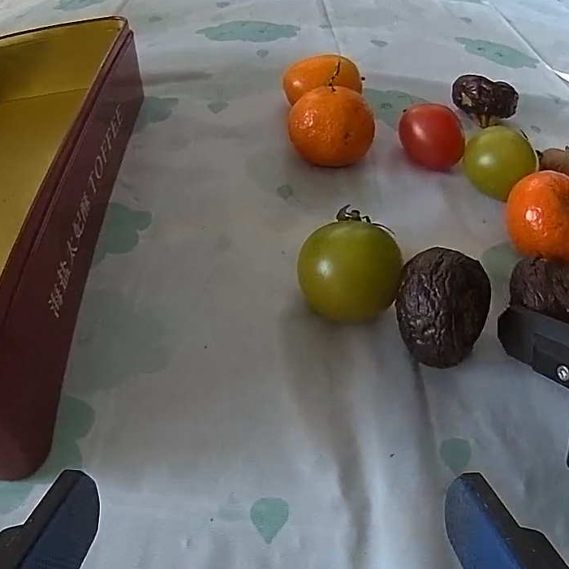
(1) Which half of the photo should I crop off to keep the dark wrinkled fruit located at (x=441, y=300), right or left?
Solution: left
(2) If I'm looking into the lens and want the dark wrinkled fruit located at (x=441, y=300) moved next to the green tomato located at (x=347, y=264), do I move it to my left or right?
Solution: right
